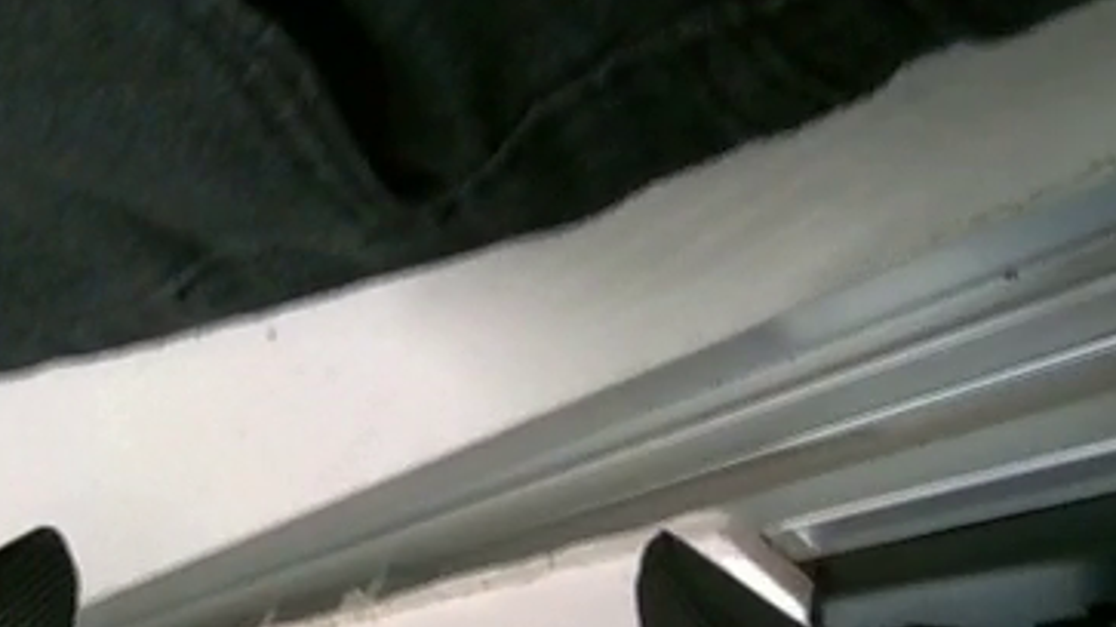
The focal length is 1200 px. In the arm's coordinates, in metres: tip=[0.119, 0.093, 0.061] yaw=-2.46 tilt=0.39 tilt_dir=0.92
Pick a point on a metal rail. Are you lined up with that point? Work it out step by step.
Metal rail: at (896, 385)
Spot straight below the gripper: (512, 245)
Error right in the image ≈ 0.060 m
Error up in the image ≈ -0.014 m
Image right, in the arm's axes = (cos(yaw), sin(yaw)) = (cos(-2.46), sin(-2.46)) = (-0.777, -0.630)
Image up, in the arm's axes = (-sin(yaw), cos(yaw)) = (0.630, -0.777)
Move = error right × image right + error up × image up = 0.060 × (-0.777, -0.630) + (-0.014) × (0.630, -0.777) = (-0.055, -0.027) m
New position = tip + move = (0.119, 0.093) + (-0.055, -0.027) = (0.064, 0.066) m
Distance to move = √((-0.055)² + (-0.027)²) = 0.061 m
Lined up (within 0.02 m)? 0.061 ≥ 0.02, so no
